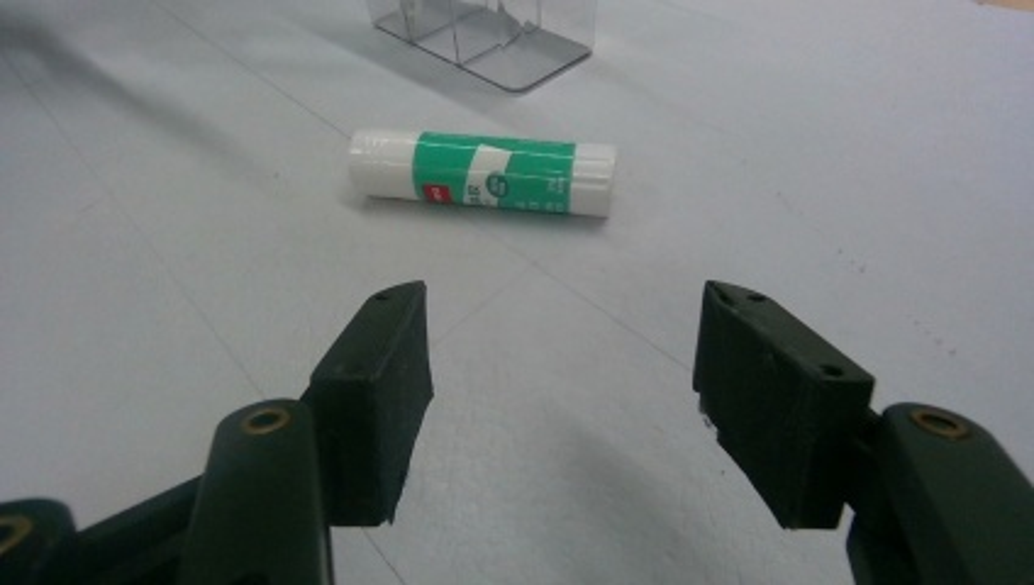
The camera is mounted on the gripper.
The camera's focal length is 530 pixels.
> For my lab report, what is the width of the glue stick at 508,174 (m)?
0.023 metres
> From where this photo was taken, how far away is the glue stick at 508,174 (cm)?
Roughly 18.3 centimetres from the viewpoint.
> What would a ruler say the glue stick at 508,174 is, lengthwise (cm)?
close to 9.5 centimetres
